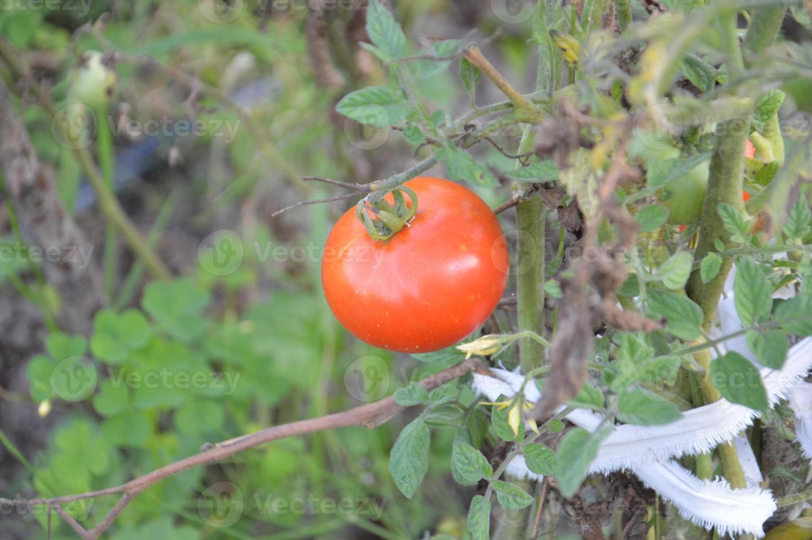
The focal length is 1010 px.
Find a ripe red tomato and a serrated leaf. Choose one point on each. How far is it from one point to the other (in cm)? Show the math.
Ripe red tomato: pixel (419, 272), depth ≈ 37.0 cm
Serrated leaf: pixel (410, 457), depth ≈ 39.1 cm
Offset across the image ≈ 7.2 cm
Depth offset = 39.1 - 37.0 = 2.1 cm
Distance = √(offset across the image² + depth offset²) = √(7.2² + 2.1²) = 7.5 cm
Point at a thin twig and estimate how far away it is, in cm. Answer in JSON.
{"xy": [313, 202], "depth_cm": 35.8}
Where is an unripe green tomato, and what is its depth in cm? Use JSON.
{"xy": [687, 195], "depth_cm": 37.4}
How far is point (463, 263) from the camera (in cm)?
37.1
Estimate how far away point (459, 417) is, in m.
0.421
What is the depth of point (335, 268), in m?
0.384
